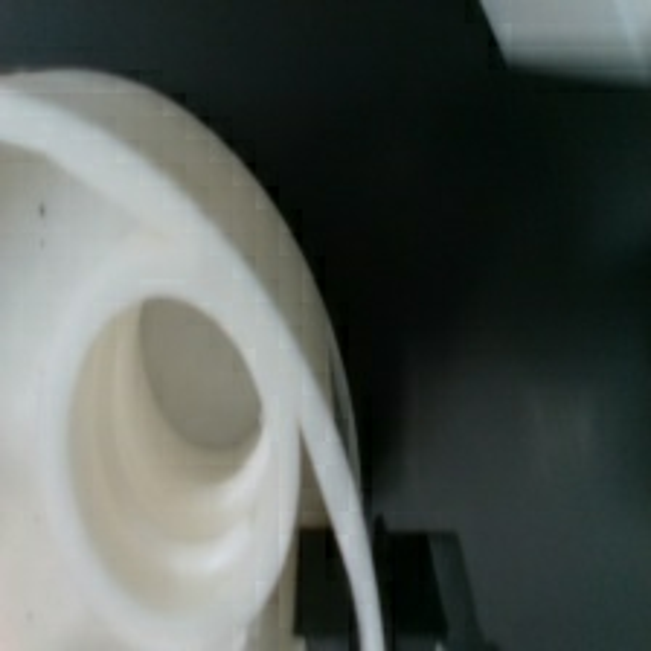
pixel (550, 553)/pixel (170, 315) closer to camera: Pixel (170, 315).
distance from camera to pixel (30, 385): 0.07m.
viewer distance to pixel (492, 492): 0.10m.
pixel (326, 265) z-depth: 0.09m.
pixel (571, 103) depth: 0.08m.
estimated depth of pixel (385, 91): 0.08m.
